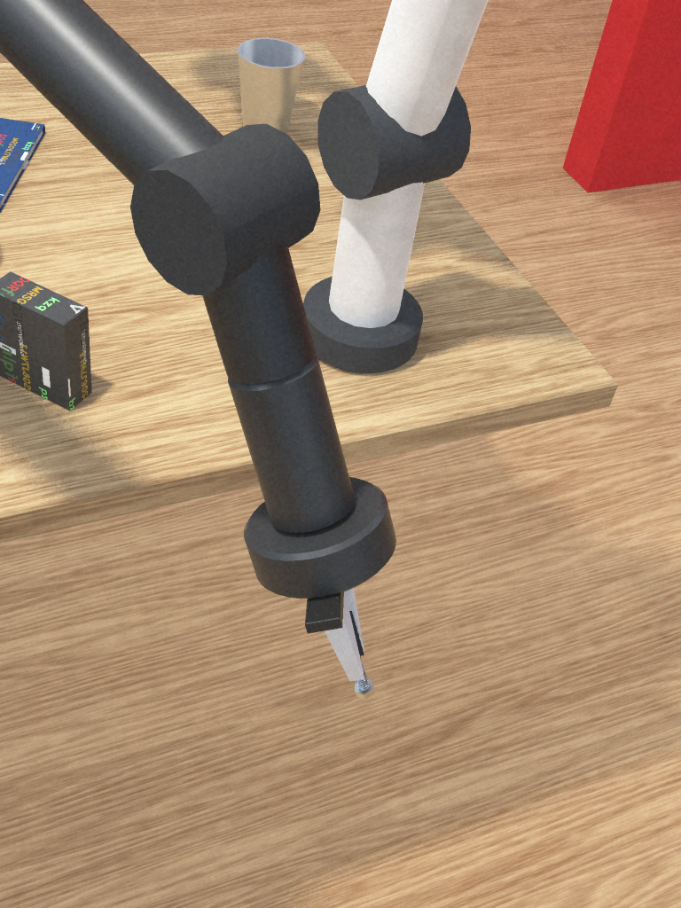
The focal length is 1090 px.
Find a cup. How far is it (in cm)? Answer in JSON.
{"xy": [269, 83], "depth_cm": 113.6}
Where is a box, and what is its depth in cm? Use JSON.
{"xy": [44, 341], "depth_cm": 81.3}
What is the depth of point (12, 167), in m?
1.066
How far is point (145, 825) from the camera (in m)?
1.474
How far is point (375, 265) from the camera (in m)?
0.871
